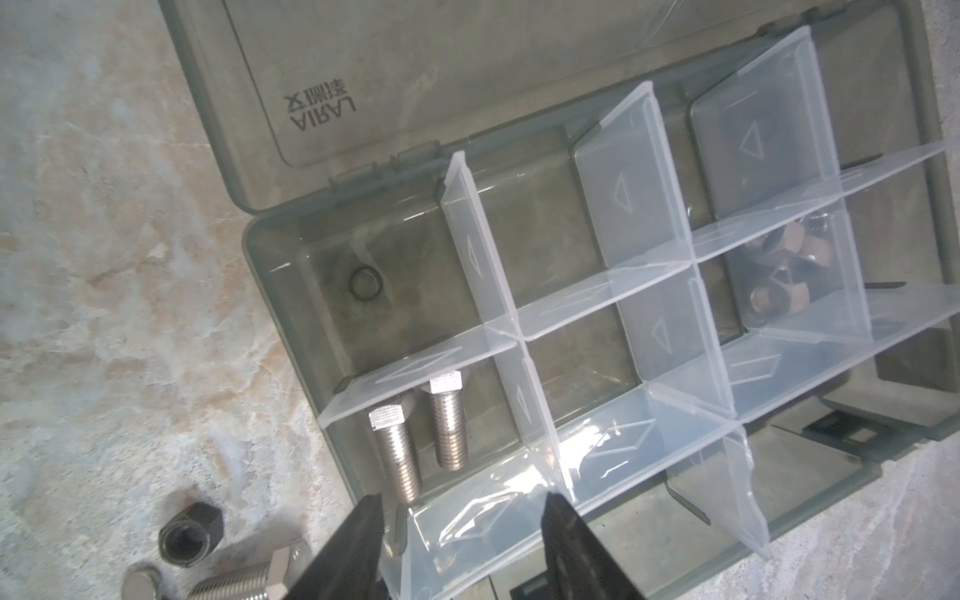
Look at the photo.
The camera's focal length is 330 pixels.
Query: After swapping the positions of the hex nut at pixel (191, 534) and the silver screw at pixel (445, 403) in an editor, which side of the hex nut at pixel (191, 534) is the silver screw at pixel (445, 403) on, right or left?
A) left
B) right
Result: A
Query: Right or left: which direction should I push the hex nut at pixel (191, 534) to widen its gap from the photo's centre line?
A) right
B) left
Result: B
